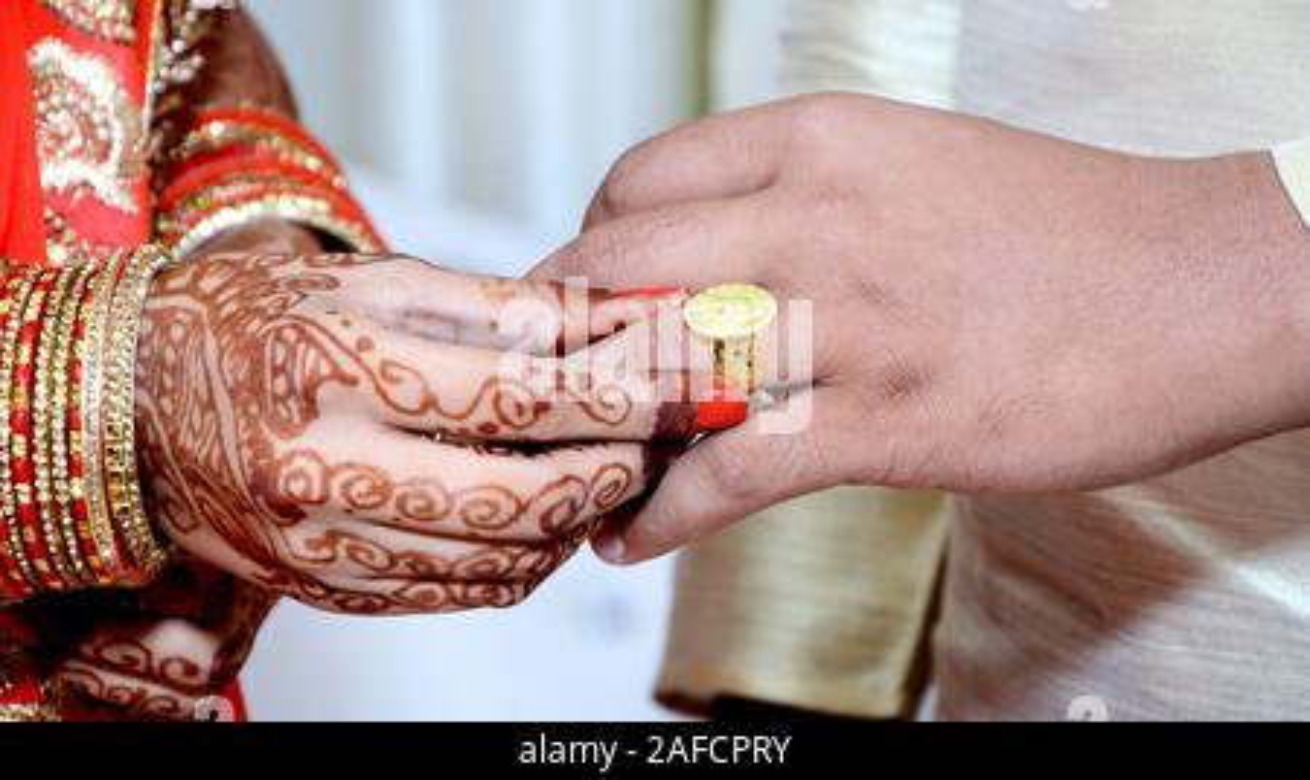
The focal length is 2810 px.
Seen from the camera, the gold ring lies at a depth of 595 mm.
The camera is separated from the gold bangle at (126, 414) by 602 mm.
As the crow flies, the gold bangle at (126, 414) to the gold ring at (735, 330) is 132 mm.
